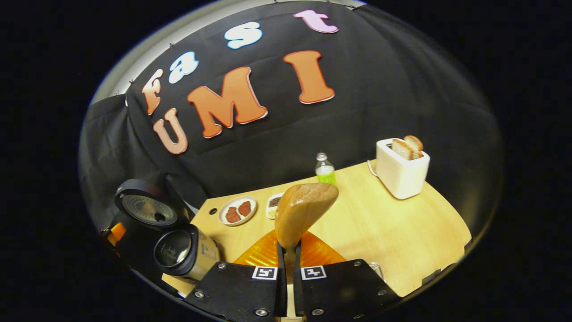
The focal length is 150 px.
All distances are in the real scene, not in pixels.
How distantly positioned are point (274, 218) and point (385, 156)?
1.603 ft

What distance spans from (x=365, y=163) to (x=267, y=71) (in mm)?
681

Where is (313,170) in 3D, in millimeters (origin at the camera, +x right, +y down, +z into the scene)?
(138, 34, 724)

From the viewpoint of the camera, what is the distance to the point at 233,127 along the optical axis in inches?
24.94

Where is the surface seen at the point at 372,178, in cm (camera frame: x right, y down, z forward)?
(36.5, 6.7, 53.2)

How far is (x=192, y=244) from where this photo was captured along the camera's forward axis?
27.1 centimetres

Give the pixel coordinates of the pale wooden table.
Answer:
[401,232]

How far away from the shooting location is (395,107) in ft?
1.713

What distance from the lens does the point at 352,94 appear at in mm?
532

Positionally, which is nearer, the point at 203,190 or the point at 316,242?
the point at 316,242

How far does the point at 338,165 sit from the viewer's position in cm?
70.3

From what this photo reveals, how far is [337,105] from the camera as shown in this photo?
1.851 feet

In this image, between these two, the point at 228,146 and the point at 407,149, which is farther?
the point at 228,146

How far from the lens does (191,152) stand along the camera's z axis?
0.702 meters

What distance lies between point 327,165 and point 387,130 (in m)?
0.462

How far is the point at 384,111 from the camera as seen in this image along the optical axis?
21.45 inches

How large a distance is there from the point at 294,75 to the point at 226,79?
31.6cm

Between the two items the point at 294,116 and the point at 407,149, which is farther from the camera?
the point at 294,116
